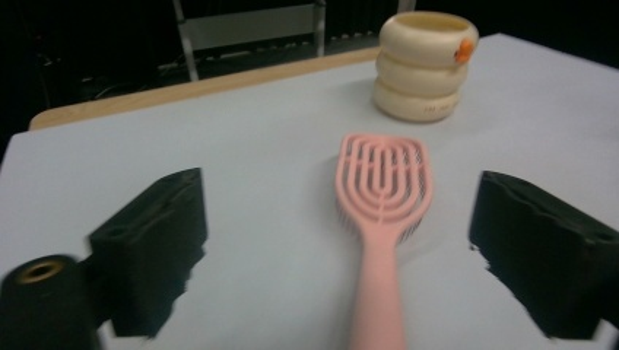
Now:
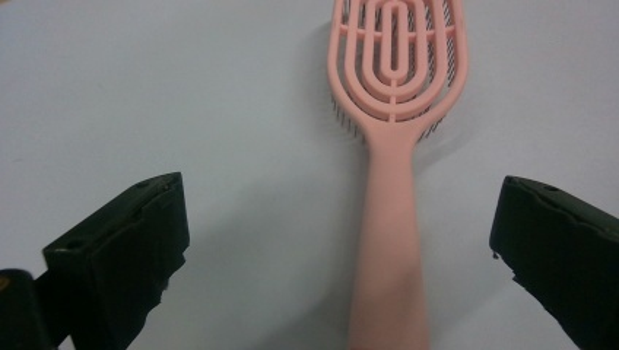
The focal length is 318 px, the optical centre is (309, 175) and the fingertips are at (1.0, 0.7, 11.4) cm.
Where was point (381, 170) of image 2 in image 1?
[372, 255]
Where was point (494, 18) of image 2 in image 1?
[452, 165]
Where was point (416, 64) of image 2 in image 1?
[397, 186]
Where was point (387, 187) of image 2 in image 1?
[376, 266]
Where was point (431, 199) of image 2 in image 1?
[410, 286]
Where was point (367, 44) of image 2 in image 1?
[363, 171]
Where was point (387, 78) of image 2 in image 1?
[377, 193]
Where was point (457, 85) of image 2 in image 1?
[426, 200]
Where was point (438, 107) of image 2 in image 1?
[413, 215]
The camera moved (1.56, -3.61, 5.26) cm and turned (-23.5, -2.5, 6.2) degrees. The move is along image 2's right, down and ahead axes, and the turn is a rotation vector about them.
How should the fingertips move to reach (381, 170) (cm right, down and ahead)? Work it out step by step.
Match in image 1: (372, 255)
Lens distortion: small
With the camera's turn undone = (372, 255) rotated by (23.5, 2.5, -6.2) degrees = (387, 115)
Shift in y = 115 − 170 = -55 px
Pixels from centre = 115 − 175 = -60 px
Depth = (focal length × move down − pixels from centre × move ahead) ÷ shift = (318 × (-3.61) − (-60) × 5.26) ÷ (-55) = (-1147.98 − (-315.6)) ÷ (-55) = -832.38 ÷ (-55) = 15.1 cm
Right of the camera = (x − centre x) × depth ÷ focal length = (381 − 309) × 15.1 ÷ 318 = 3.4 cm
Down from the camera = (y − centre y) × depth ÷ focal length = (170 − 175) × 15.1 ÷ 318 = -0.2 cm
Offset = (right, down, depth) − fingertips = (3.4, -0.2, 15.1) − (1.0, 0.7, 11.4) = (2.4, -0.9, 3.7) cm
Is that point where the fingertips would close? no
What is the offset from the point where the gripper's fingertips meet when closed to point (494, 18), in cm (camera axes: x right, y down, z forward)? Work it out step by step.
Match in image 1: (452, 165)
Lens distortion: small
With the camera's turn undone = (452, 165) rotated by (23.5, 2.5, -6.2) degrees = (477, 3)
Shift in x = 477 − 494 = -17 px
Pixels from centre = 477 − 309 = 168 px
Depth = (focal length × move right − pixels from centre × move ahead) ÷ shift = (318 × 1.56 − 168 × 5.26) ÷ (-17) = (496.08 − 883.68) ÷ (-17) = -387.6 ÷ (-17) = 22.8 cm
Right of the camera ≈ 13.4 cm
Down from the camera ≈ -11.4 cm
Offset = (right, down, depth) − fingertips = (13.4, -11.4, 22.8) − (1.0, 0.7, 11.4) = (12.4, -12.1, 11.4) cm
Is that point where the fingertips would close? no
